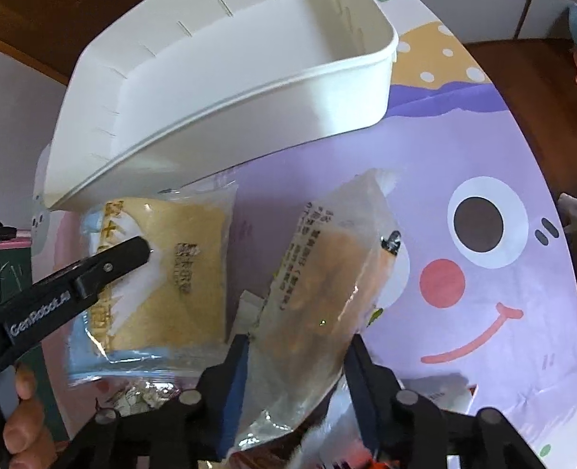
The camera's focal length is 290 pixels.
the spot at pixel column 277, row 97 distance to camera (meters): 0.155
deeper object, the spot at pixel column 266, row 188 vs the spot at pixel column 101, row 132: spot at pixel column 101, row 132
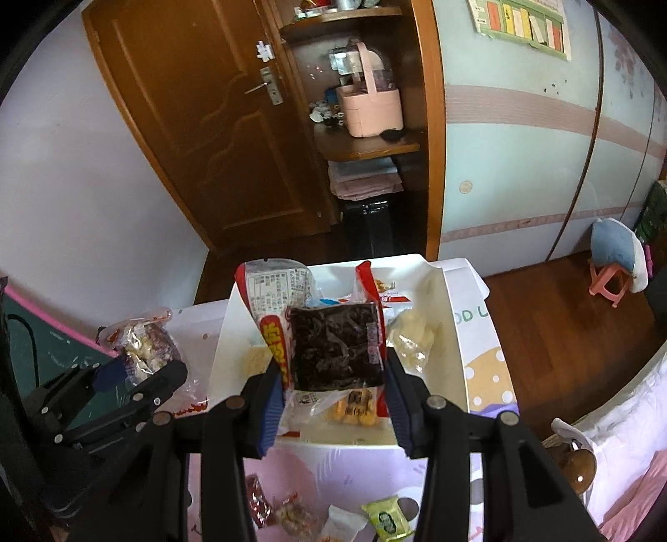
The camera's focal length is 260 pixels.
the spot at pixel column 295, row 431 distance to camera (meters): 0.313
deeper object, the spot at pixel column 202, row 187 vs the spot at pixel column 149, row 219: spot at pixel column 202, row 187
